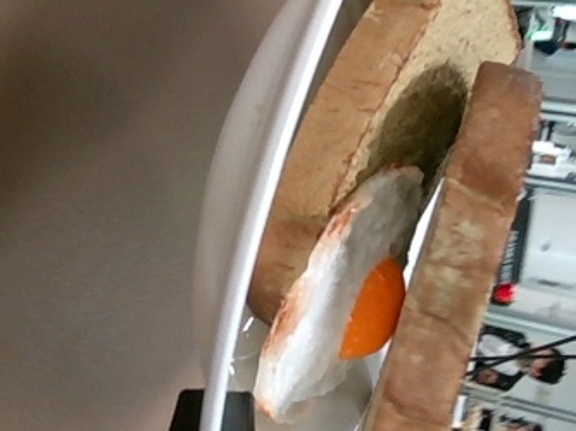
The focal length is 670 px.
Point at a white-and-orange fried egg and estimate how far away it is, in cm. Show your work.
Pixel: (338, 318)
Edges: (279, 419), (420, 172)
Span in the image = √((420 - 279)² + (419 - 172)²) = 284 px
Physical span ≈ 7.7 cm
Depth = focal length · physical span / span in the image = 670 · 7.7 / 284 = 18.2 cm
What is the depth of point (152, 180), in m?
0.276
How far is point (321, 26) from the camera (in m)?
0.124
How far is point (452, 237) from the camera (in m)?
0.178
